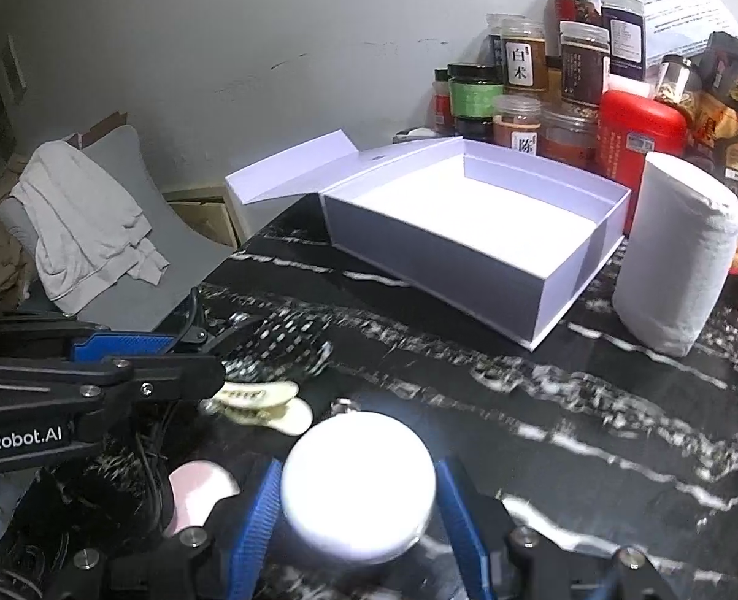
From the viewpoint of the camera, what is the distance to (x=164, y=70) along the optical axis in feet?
2.511

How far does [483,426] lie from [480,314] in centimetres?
9.3

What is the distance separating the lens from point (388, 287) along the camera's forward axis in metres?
0.317

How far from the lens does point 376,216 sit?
0.305 m

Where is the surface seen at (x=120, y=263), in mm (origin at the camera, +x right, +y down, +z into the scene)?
(-602, -115, 781)

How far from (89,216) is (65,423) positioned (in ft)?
2.978

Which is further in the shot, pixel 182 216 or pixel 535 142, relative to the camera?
pixel 182 216

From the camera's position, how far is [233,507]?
0.080 meters

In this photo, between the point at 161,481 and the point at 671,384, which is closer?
the point at 161,481

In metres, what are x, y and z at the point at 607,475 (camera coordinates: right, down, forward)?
(0.136, 0.092, 0.165)

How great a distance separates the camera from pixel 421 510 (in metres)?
0.094

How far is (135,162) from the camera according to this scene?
2.738ft

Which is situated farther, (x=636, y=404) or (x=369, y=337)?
(x=369, y=337)

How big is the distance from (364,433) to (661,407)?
0.216 meters

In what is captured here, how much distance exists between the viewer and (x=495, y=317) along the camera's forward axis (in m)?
0.259

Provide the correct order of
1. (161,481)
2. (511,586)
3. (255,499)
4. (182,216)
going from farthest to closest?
(182,216)
(161,481)
(255,499)
(511,586)

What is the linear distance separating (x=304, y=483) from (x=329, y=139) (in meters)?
0.606

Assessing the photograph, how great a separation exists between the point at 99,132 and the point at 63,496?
1083mm

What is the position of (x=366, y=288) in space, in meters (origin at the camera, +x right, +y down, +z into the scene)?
(-0.002, -0.010, 0.321)

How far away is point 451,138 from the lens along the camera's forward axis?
0.451 meters

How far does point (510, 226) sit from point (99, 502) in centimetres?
43.7

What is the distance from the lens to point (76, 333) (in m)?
0.129

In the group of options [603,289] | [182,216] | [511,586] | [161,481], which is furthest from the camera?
[182,216]
